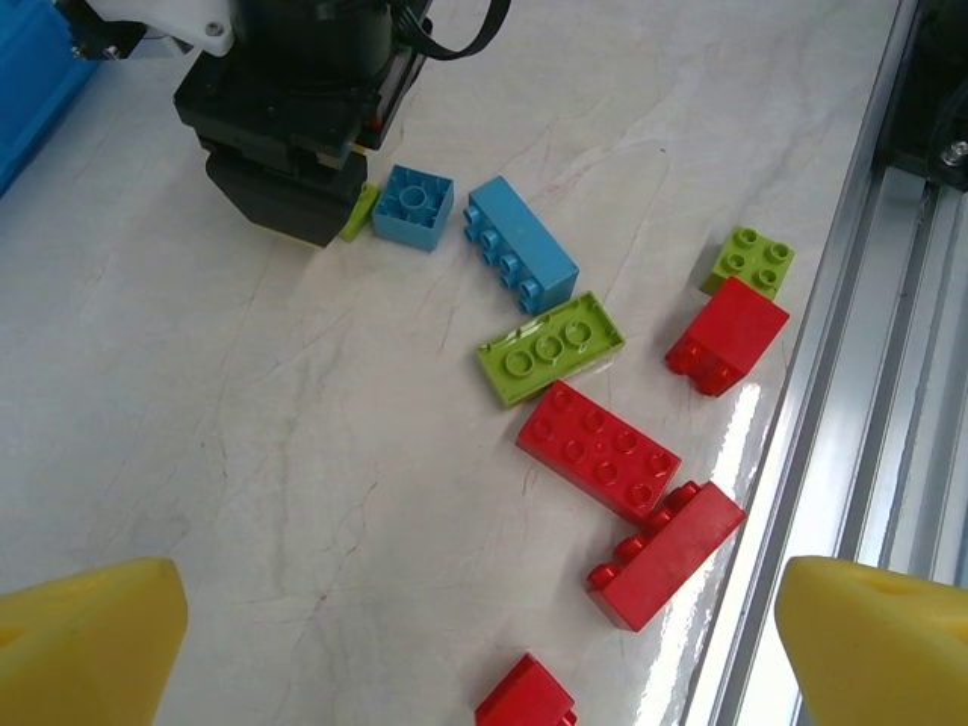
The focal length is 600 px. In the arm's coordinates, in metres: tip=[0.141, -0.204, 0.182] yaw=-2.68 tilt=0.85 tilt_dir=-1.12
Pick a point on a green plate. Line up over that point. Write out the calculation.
Green plate: at (549, 348)
Spot straight below the gripper: (475, 605)
Error right in the picture: about 0.036 m
Error up in the picture: about 0.113 m
Picture right, in the arm's axes = (cos(yaw), sin(yaw)) = (cos(-2.68), sin(-2.68)) = (-0.895, -0.445)
Picture up, in the arm's axes = (-sin(yaw), cos(yaw)) = (0.445, -0.895)
Move = error right * picture right + error up * picture up = 0.036 * (-0.895, -0.445) + 0.113 * (0.445, -0.895) = (0.018, -0.117) m
Goal = tip + move = (0.141, -0.204) + (0.018, -0.117) = (0.159, -0.321) m
Length of the move = sqrt(0.018^2 + (-0.117)^2) = 0.118 m
Lined up to begin with (within 0.02 m)? 0.118 >= 0.02, so no
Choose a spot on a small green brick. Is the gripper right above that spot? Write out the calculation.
Small green brick: at (747, 260)
Spot straight below the gripper: (475, 605)
Error right in the picture: about 0.133 m
Error up in the picture: about 0.152 m
Picture right, in the arm's axes = (cos(yaw), sin(yaw)) = (cos(-2.68), sin(-2.68)) = (-0.895, -0.445)
Picture up, in the arm's axes = (-sin(yaw), cos(yaw)) = (0.445, -0.895)
Move = error right * picture right + error up * picture up = 0.133 * (-0.895, -0.445) + 0.152 * (0.445, -0.895) = (-0.051, -0.195) m
Goal = tip + move = (0.141, -0.204) + (-0.051, -0.195) = (0.090, -0.399) m
Length of the move = sqrt((-0.051)^2 + (-0.195)^2) = 0.202 m
Lined up (within 0.02 m)? 0.202 >= 0.02, so no
